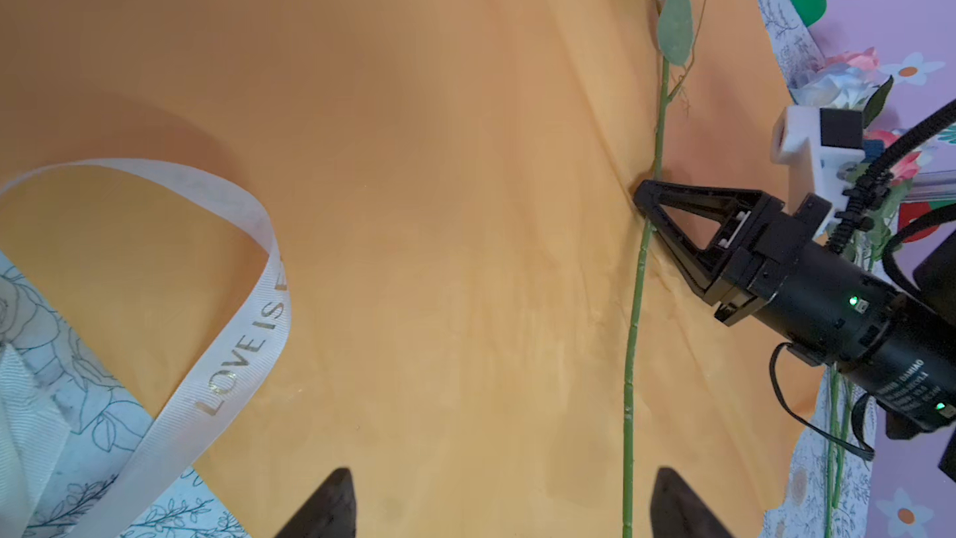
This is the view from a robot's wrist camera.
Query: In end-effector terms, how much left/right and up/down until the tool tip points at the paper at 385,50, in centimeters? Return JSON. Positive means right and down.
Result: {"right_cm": -5.8, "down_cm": -6.6}
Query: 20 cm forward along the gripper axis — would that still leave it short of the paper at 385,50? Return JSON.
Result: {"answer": false}
